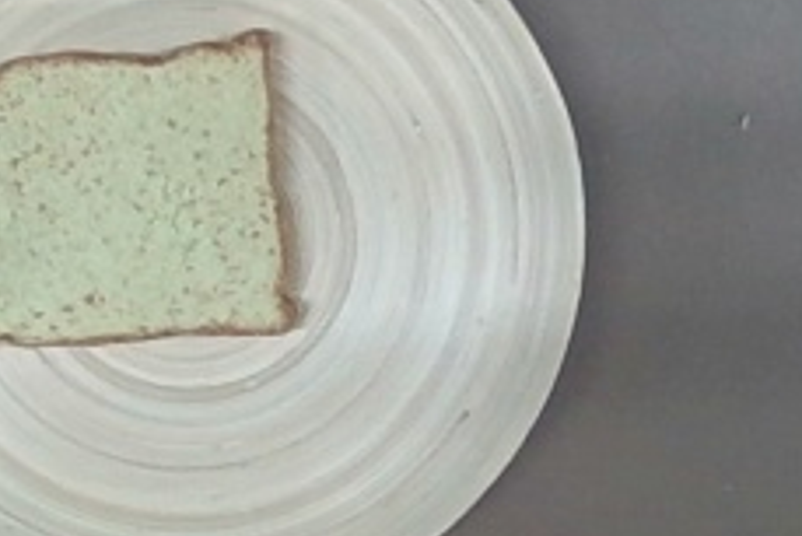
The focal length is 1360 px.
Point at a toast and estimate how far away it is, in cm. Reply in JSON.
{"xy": [103, 194], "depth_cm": 51.2}
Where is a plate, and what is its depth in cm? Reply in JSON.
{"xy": [450, 296], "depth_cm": 53.2}
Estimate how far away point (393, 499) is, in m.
0.532
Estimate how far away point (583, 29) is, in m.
0.550
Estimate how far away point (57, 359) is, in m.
0.537
